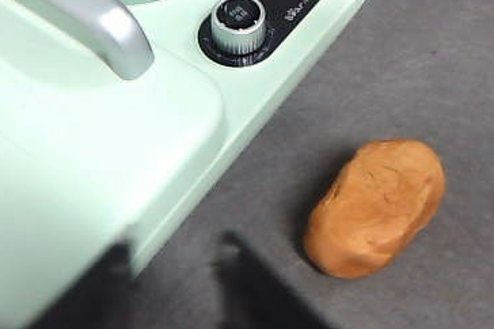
[request] From the jaws, how far left or right is the potato at column 376, row 205? Use a full sentence.
[reply] The left-right offset of the potato at column 376, row 205 with respect to the end effector is 0.105 meters to the right.
[request] What distance is the potato at column 376, row 205 from the camera at? Use a full sentence.
[reply] The depth of the potato at column 376, row 205 is 0.329 meters.
